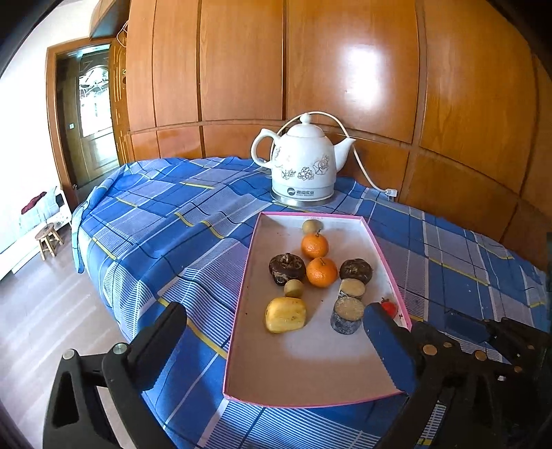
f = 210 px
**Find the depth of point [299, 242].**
Roughly 13.7 in.

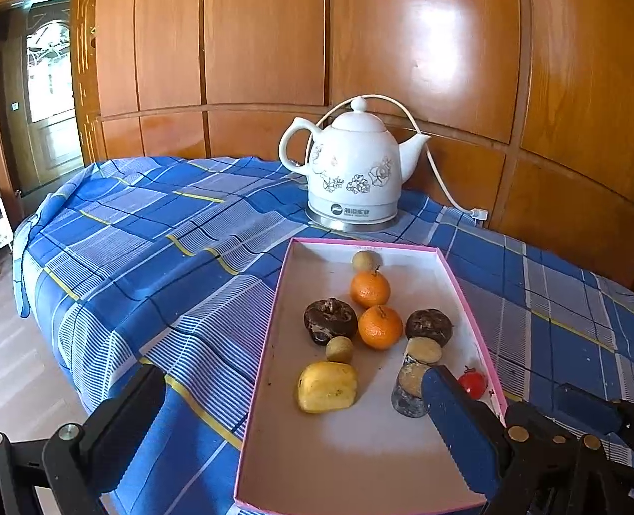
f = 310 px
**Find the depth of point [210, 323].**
Roughly 10.3 in.

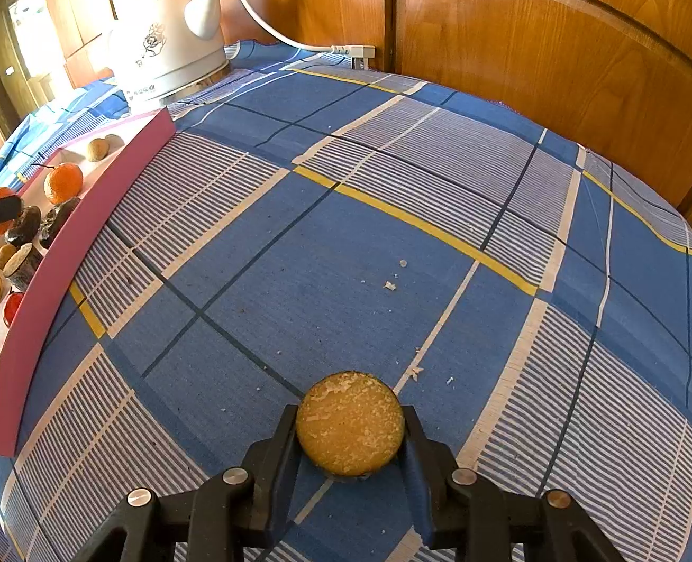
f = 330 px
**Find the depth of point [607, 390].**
Roughly 4.6 in.

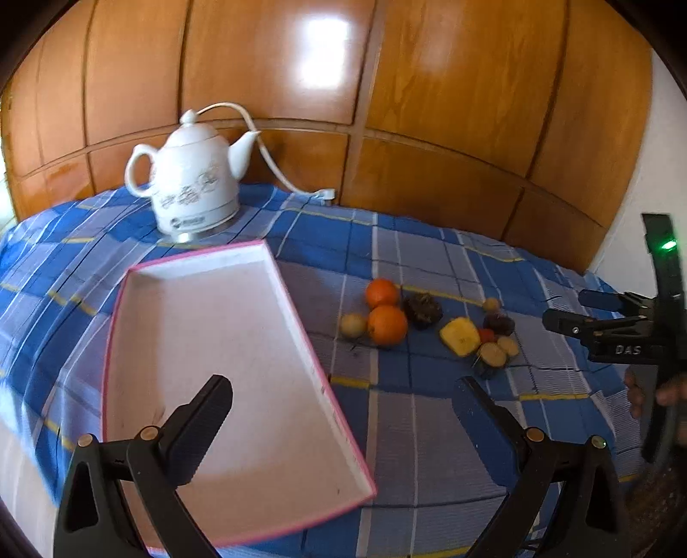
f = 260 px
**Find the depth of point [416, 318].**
Roughly 11.5 in.

